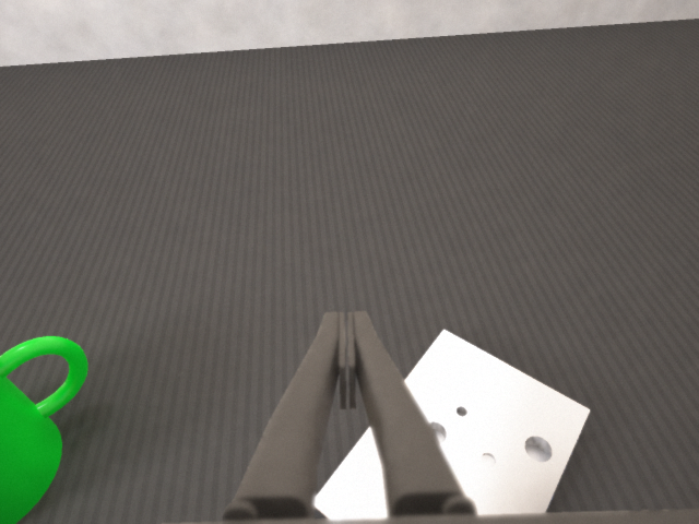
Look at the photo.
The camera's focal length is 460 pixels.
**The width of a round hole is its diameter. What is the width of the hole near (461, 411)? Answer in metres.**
0.007 metres

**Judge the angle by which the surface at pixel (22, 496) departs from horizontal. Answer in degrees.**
90 degrees

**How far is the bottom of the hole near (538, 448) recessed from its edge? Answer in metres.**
0.011 metres

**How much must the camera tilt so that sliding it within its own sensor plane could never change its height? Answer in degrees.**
45 degrees

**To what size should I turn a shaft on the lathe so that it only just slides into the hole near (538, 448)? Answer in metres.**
0.015 metres

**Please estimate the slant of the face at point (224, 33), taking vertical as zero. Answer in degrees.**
0 degrees

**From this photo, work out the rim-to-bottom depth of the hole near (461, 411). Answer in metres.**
0.007 metres

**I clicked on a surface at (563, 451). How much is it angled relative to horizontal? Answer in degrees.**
0 degrees

